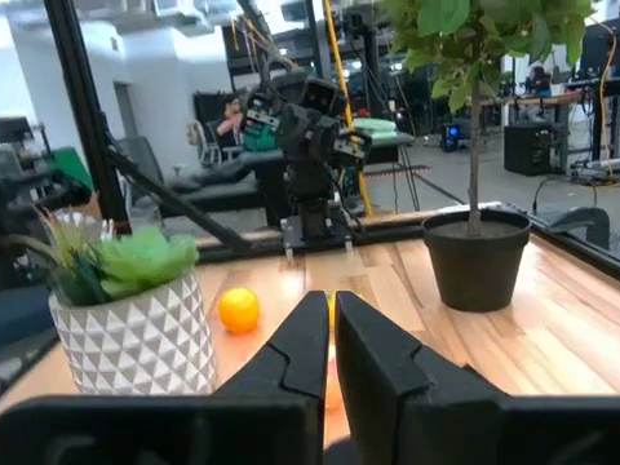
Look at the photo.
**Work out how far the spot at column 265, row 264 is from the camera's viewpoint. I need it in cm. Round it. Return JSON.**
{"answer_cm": 74}

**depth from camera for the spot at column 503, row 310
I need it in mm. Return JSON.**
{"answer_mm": 492}

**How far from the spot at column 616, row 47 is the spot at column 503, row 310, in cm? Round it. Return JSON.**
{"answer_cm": 457}

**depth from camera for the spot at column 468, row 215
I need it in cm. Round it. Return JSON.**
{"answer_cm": 56}

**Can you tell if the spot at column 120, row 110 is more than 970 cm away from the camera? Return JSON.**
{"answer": false}

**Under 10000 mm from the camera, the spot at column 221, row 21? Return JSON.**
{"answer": true}

